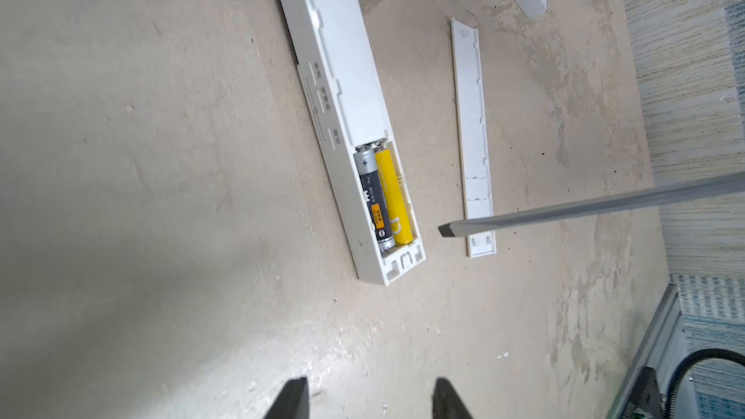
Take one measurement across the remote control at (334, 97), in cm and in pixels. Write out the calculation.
True span ≈ 3.4 cm
Opposite edges: (308, 104), (381, 85)
Span in the image = sqrt((381 - 308)^2 + (104 - 85)^2) = 75 px
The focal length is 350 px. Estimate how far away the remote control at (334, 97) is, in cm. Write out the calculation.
Distance from the camera = focal length * true span / span in the image = 350 * 3.4 / 75 = 15.9 cm
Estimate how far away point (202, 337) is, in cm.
12.8
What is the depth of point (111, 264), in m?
0.114
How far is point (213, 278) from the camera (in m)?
0.133
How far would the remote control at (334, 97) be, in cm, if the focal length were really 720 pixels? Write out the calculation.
Distance from the camera = focal length * true span / span in the image = 720 * 3.4 / 75 = 32.6 cm
